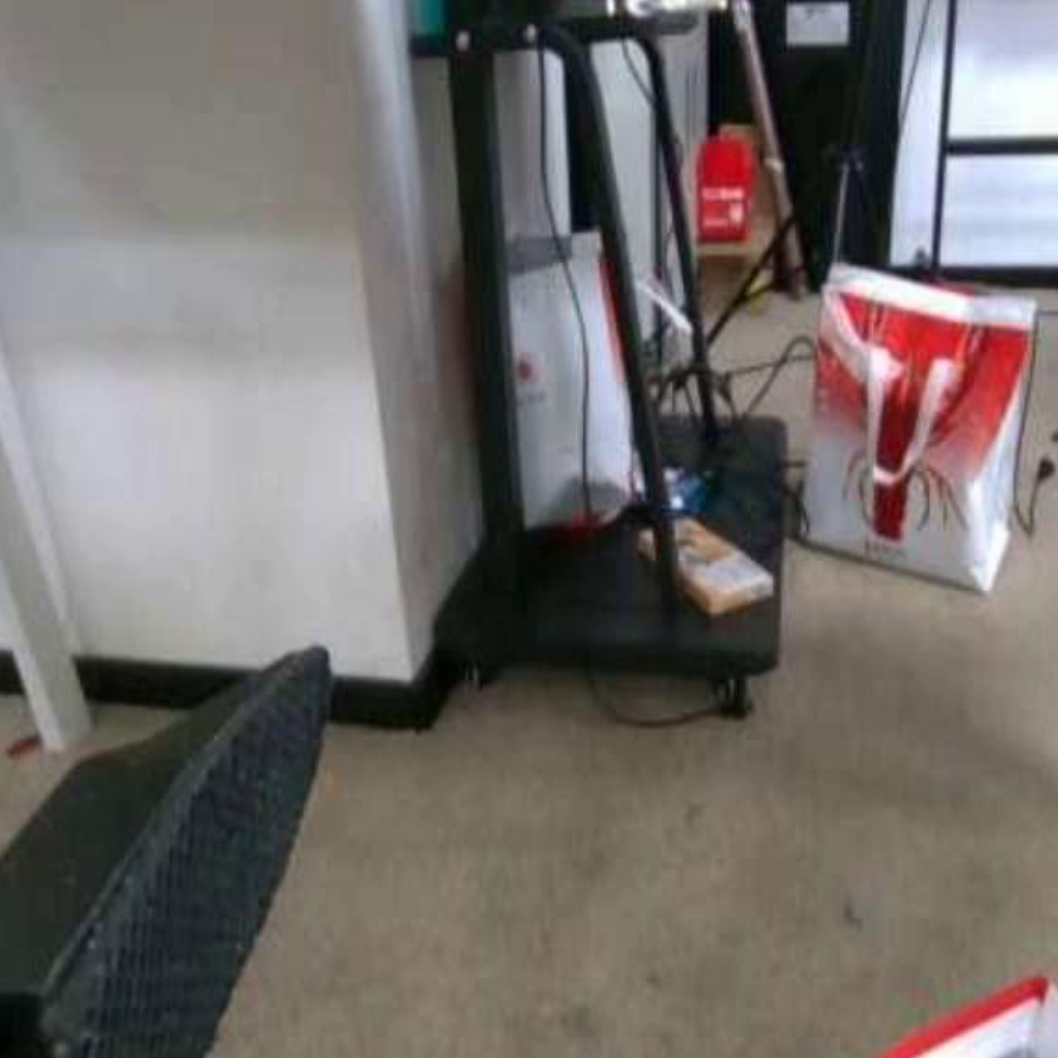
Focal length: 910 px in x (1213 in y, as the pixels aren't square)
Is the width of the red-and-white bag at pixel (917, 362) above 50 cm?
No
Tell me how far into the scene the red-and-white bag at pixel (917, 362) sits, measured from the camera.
118.2 cm
